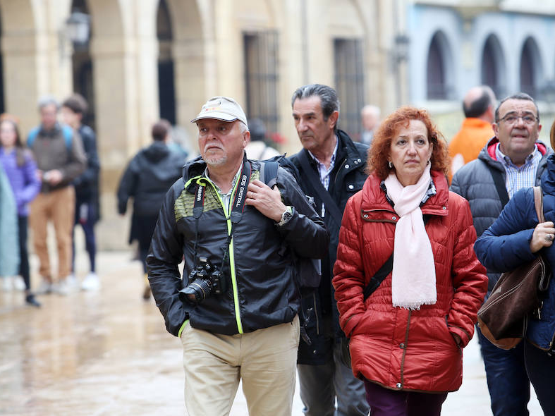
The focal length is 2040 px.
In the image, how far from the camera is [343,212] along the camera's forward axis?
30.4 ft

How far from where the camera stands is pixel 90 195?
23.6 meters

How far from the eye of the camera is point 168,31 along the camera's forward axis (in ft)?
143

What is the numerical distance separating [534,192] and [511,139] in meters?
2.16

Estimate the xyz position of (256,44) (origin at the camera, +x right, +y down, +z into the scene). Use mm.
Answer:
(-434, -3361, 41834)

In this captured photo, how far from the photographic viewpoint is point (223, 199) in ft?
27.8

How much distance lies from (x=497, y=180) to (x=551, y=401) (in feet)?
8.96

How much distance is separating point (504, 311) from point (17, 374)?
24.0 feet

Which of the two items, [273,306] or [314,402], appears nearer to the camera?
[273,306]

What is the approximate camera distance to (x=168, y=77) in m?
43.3

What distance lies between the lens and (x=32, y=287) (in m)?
24.4

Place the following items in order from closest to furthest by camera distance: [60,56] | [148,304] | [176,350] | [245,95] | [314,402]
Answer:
[314,402]
[176,350]
[148,304]
[60,56]
[245,95]

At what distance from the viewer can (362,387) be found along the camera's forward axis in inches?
405

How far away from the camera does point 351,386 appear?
10.2m

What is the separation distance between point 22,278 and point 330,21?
23611 mm

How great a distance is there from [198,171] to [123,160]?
25.9 m

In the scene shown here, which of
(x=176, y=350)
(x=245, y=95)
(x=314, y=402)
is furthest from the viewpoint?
(x=245, y=95)

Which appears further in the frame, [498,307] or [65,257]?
[65,257]

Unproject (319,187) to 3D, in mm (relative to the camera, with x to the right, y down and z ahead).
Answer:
(213, -105, 10256)

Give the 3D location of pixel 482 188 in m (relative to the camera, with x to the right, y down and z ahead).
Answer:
(1.07, -0.10, 10.65)

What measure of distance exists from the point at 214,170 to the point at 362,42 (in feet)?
138

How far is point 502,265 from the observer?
8.32 meters

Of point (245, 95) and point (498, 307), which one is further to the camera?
point (245, 95)
